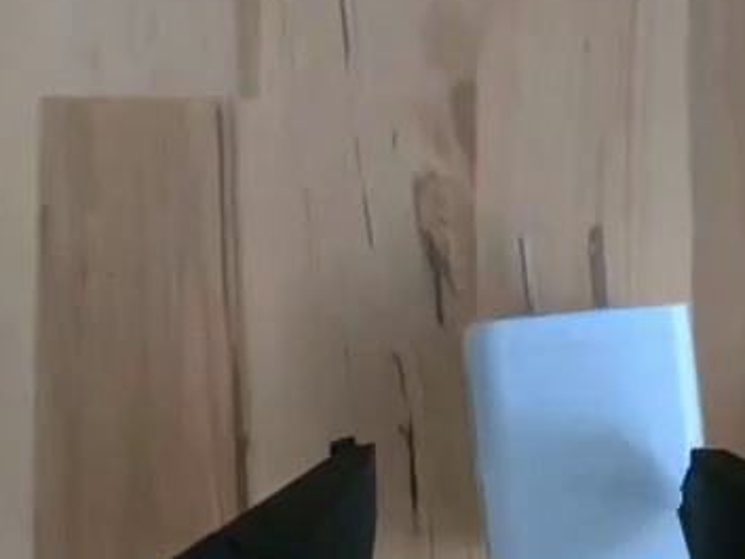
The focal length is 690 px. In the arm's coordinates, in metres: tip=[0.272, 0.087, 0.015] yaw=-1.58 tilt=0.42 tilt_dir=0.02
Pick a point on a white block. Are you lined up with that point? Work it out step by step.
White block: at (589, 444)
Where the gripper would land: (538, 465)
Gap right in the image ~ 0.008 m
Gap up in the image ~ 0.004 m
Image right, in the arm's axes = (cos(yaw), sin(yaw)) = (cos(-1.58), sin(-1.58)) = (-0.009, -1.000)
Image up, in the arm's axes = (-sin(yaw), cos(yaw)) = (1.000, -0.009)
Move = gap right * image right + gap up * image up = 0.008 * (-0.009, -1.000) + 0.004 * (1.000, -0.009) = (0.004, -0.008) m
Target = tip + move = (0.272, 0.087) + (0.004, -0.008) = (0.276, 0.079) m
Distance to move = sqrt(0.004**2 + (-0.008)**2) = 0.009 m
Lined up (within 0.02 m)? 0.009 < 0.02, so yes
